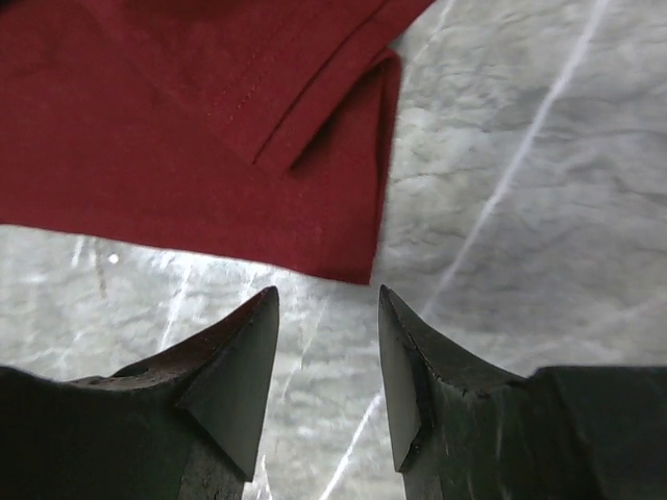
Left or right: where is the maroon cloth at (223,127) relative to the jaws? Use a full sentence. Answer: In the photo, the maroon cloth at (223,127) is found to the left of the gripper.
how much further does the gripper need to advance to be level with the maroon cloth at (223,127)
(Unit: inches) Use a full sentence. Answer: Along the gripper's pointing direction, the maroon cloth at (223,127) lies ahead of the fingertips by 1.5 inches.
